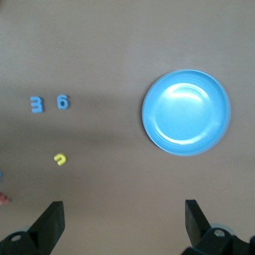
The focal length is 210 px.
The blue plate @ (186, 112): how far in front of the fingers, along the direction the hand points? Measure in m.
0.324 metres
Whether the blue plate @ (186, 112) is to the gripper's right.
yes
